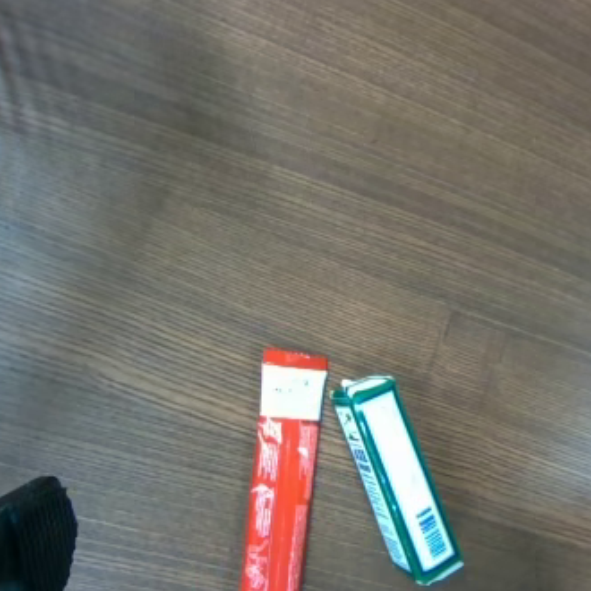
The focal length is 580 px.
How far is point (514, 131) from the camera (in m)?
0.36
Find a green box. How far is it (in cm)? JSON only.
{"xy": [421, 543], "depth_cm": 26.7}
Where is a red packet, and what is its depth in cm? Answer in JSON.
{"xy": [294, 371], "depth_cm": 28.9}
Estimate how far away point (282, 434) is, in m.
0.28
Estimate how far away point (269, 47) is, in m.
0.32
